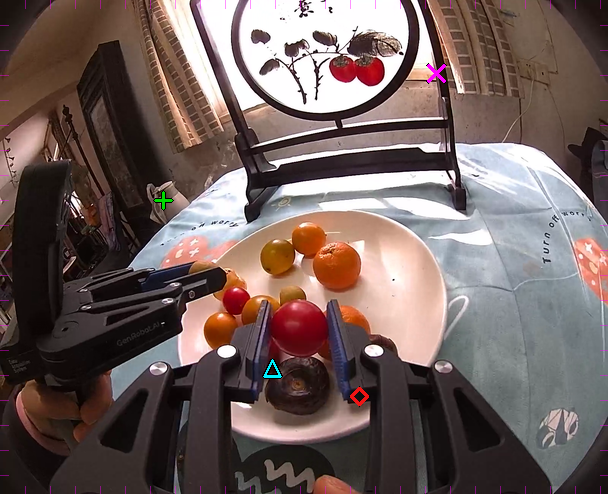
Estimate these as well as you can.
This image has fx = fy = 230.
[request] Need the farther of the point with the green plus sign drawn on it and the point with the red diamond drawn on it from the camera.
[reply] the point with the green plus sign drawn on it
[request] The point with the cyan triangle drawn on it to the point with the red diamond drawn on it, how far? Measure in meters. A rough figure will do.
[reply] 0.11 m
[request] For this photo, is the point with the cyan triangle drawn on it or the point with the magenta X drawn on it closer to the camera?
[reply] the point with the cyan triangle drawn on it
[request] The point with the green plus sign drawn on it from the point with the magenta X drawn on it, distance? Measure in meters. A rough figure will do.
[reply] 1.03 m
